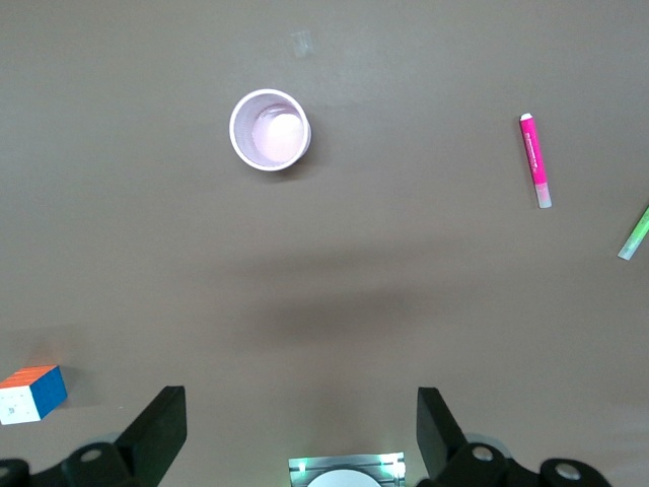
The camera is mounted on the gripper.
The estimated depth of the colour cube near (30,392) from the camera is 22.6 inches.
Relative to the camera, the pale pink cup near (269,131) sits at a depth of 21.0 inches.
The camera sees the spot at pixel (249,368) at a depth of 24.6 inches.
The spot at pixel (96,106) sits 21.0 inches from the camera.
